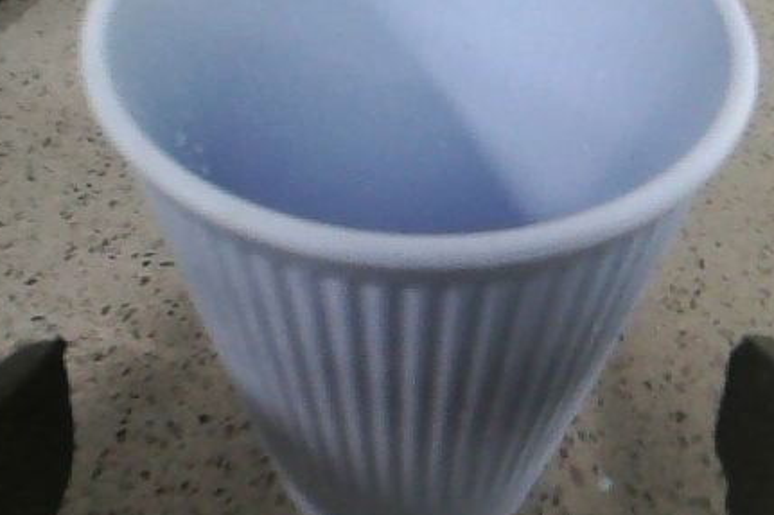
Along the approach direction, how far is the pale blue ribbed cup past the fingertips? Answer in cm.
6.0 cm
